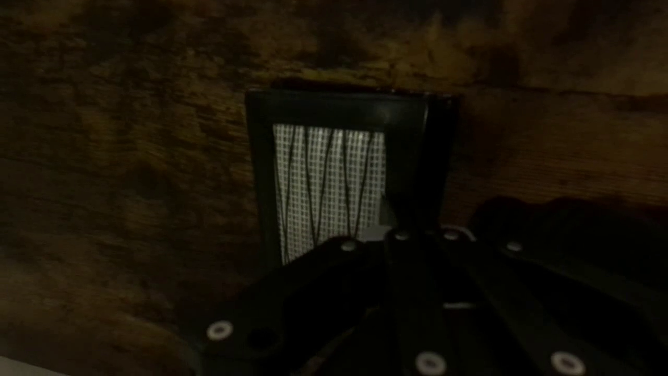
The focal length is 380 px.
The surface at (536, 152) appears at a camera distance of 6.9 in.
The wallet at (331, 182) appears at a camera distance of 6.8 in.
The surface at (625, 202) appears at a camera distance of 6.9 in.
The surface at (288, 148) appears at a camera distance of 6.9 in.
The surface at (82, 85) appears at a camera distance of 8.7 in.
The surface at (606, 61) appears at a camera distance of 6.2 in.
